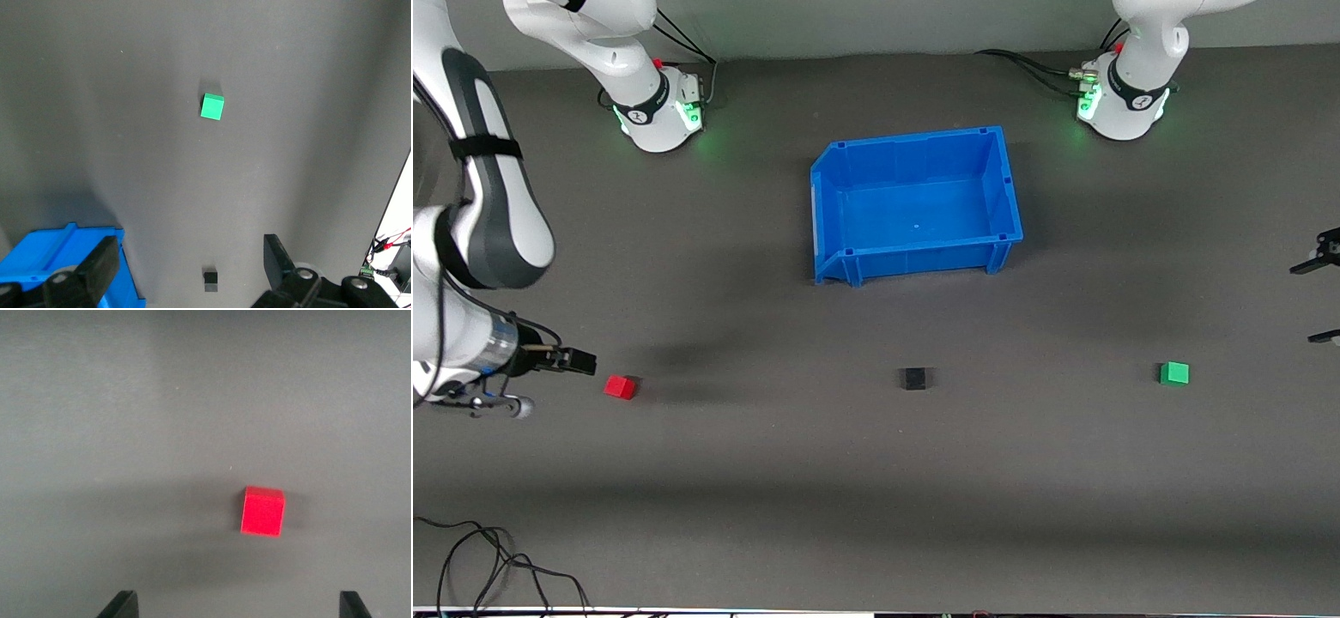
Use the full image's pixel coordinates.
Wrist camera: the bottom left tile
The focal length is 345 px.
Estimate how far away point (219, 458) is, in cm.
32.3
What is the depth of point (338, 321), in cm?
29.9
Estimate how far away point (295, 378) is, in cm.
30.9
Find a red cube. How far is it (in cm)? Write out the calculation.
Pixel: (263, 512)
Edges: (260, 536), (266, 488)
Apparent size = √((266 - 260)² + (536 - 488)²) = 48 px
Physical size ≈ 4.3 cm
Depth = focal length · physical size / apparent size = 345 · 4.3 / 48 = 30.9 cm
